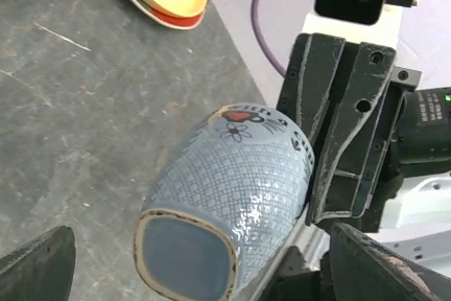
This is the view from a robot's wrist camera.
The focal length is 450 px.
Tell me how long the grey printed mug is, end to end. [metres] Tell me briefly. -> Estimated 0.098 m.
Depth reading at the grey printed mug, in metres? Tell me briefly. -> 0.162 m.
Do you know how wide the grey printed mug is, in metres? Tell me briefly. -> Maybe 0.056 m.
